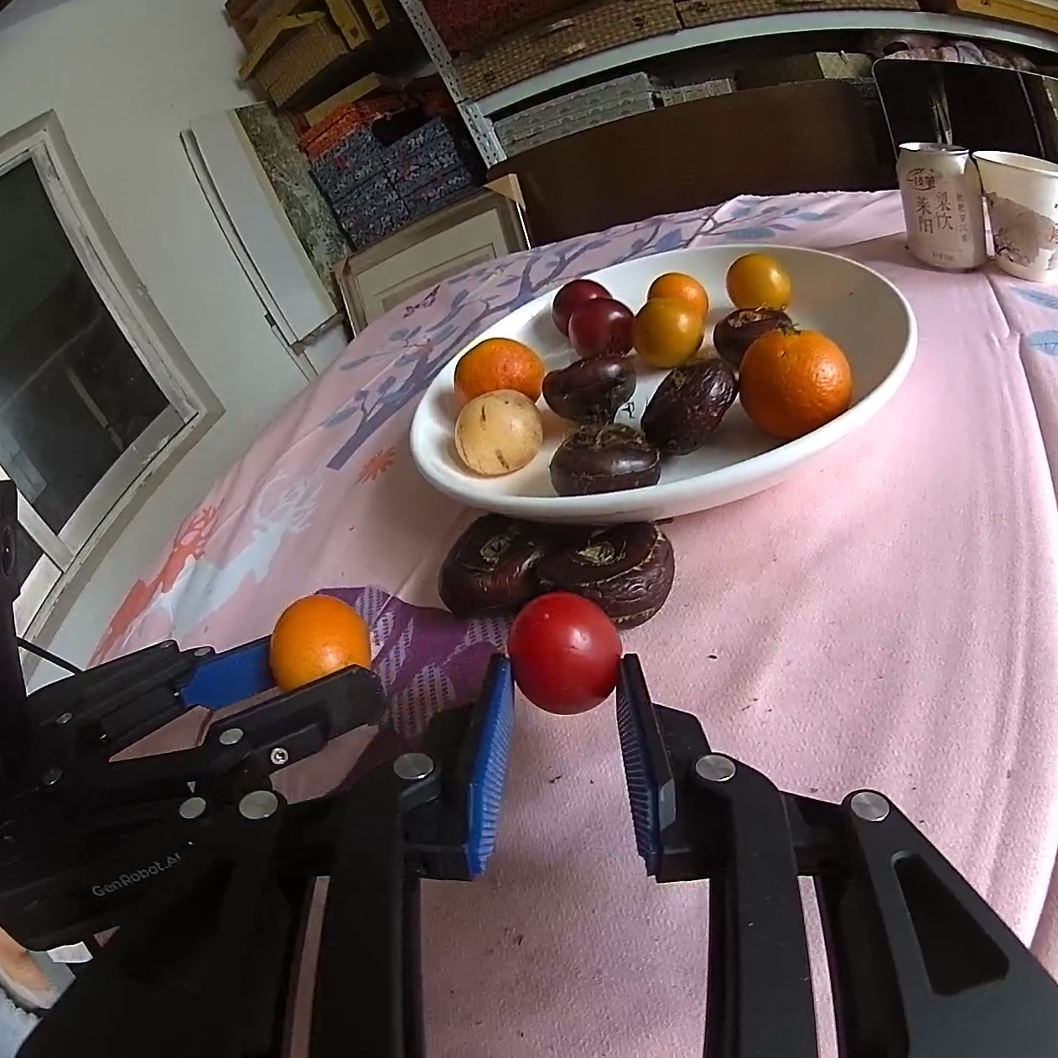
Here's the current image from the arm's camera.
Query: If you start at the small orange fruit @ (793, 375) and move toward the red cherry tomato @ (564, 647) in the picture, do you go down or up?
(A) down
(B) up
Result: (A) down
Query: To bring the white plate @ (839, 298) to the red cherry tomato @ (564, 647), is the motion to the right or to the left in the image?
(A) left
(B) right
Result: (A) left
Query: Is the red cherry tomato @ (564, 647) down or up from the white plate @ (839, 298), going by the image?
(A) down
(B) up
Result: (A) down
